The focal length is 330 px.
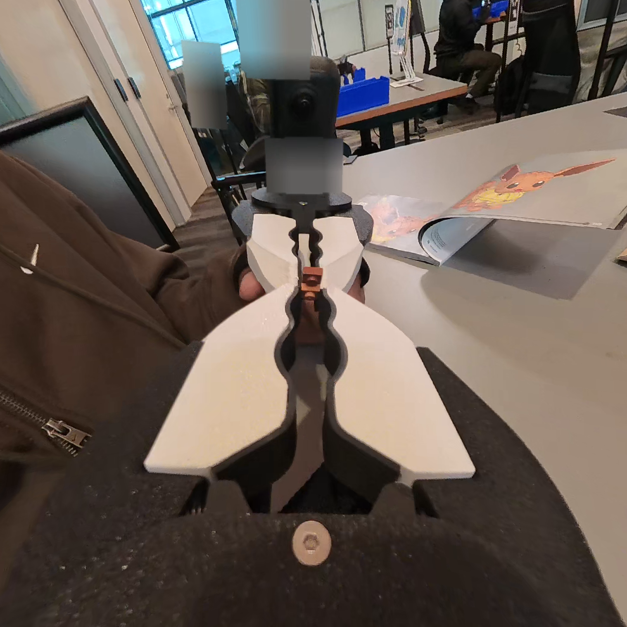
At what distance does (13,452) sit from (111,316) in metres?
0.12

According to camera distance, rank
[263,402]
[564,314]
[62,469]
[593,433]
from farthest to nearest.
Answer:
[564,314]
[62,469]
[593,433]
[263,402]

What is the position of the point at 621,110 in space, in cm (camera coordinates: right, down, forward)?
(51.3, -33.8, 55.4)

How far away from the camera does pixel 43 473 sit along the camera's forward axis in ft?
0.69

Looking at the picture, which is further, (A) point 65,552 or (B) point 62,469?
(B) point 62,469

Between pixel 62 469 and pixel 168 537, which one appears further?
pixel 62 469

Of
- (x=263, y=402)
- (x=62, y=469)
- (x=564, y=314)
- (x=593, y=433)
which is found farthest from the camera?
(x=564, y=314)

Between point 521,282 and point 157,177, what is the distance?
3.46 m

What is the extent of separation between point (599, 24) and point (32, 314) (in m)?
2.27

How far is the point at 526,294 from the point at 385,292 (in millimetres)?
118

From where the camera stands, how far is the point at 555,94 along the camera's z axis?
6.180ft

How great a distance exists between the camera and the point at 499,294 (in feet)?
0.95

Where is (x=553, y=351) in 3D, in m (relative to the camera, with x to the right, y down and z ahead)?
(0.168, 0.027, 0.233)

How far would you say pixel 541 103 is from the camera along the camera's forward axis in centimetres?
200.2

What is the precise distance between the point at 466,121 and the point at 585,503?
14.543ft

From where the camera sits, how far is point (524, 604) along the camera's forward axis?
0.147 feet

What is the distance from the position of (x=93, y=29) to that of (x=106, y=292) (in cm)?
341.1

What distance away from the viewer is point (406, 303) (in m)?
0.31

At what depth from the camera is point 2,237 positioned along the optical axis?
0.26 metres

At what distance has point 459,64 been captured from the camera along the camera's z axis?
316.4 centimetres

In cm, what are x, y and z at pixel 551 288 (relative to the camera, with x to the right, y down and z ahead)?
(20.0, -2.1, 28.1)

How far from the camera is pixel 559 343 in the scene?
9.33 inches
